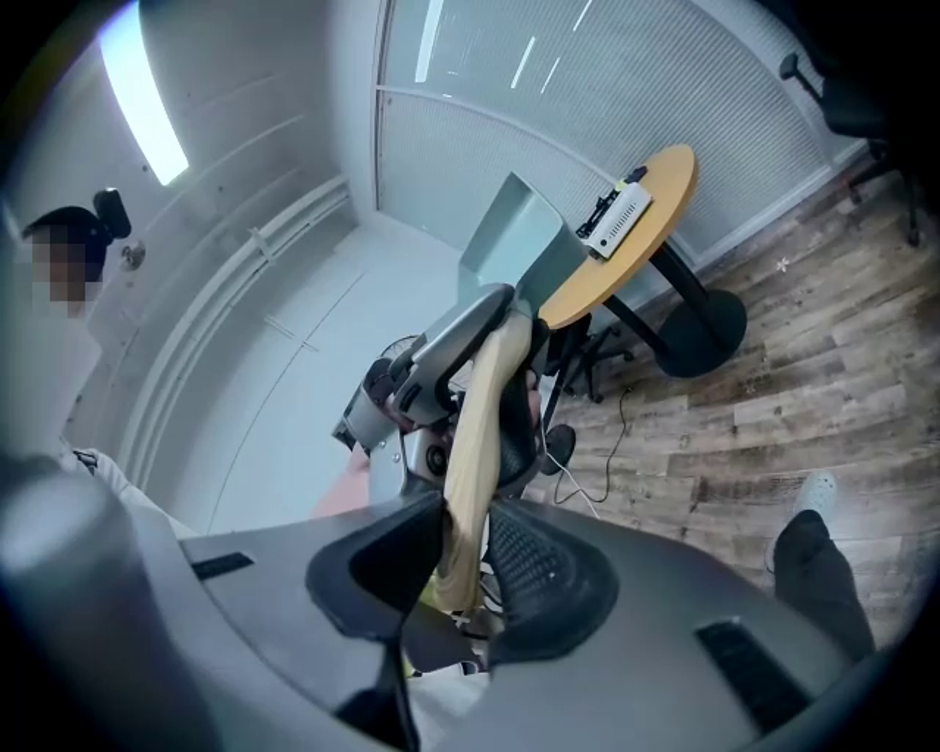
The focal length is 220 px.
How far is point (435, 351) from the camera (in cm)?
12.3
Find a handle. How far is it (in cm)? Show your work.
Pixel: (473, 441)
Opposite edges: (449, 456), (499, 466)
Size in pixels = √((499 − 449)² + (466 − 456)²) = 51 px
Real size ≈ 2.5 cm
Distance = focal length × real size ÷ size in pixels = 220 × 2.5 ÷ 51 = 10.8 cm
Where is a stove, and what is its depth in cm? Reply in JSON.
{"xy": [617, 216], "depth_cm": 49.4}
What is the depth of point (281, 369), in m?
1.397
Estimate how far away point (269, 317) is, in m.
1.454
